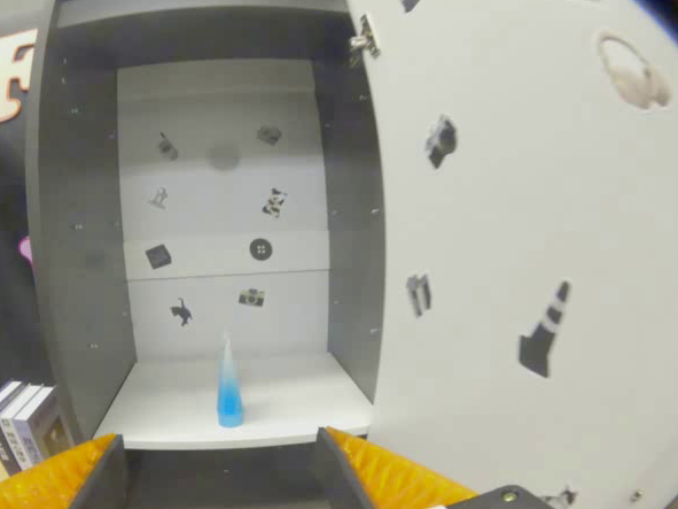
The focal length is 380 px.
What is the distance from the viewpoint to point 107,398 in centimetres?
36.9

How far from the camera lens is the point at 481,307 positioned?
251 millimetres

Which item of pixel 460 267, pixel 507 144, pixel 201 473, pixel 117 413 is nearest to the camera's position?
pixel 507 144

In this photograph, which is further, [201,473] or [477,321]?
[201,473]

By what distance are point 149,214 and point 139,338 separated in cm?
24.1

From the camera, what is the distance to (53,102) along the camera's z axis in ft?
0.90

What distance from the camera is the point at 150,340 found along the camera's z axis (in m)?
0.55

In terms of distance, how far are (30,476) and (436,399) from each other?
11.44 inches

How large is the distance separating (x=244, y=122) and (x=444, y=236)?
44.7 centimetres

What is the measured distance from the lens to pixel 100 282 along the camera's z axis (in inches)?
16.02

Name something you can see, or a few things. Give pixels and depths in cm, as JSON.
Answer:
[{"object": "grey wooden cabinet", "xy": [71, 243], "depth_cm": 32.3}, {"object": "small stickers", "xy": [262, 249], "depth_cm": 60.8}, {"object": "books", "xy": [17, 424], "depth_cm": 37.2}]

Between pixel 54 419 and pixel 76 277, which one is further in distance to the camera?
pixel 54 419

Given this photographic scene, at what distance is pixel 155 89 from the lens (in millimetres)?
535

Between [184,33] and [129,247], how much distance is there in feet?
1.31

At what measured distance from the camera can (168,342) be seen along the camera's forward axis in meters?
0.56

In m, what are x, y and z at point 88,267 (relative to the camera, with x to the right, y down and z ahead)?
(-0.288, 0.012, 0.368)

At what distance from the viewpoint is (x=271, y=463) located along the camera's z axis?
1.704 ft

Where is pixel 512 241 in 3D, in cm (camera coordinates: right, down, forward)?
(11.4, -1.2, 22.6)
